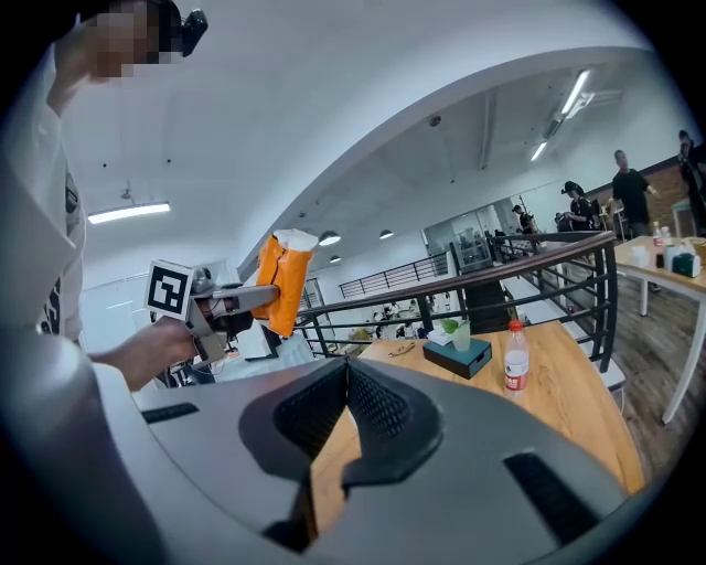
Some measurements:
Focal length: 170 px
How far into the scene is the point at (341,137), counting from the camera?
=> about 1.15 m
Locate the raised pack with one point.
=> (280,280)
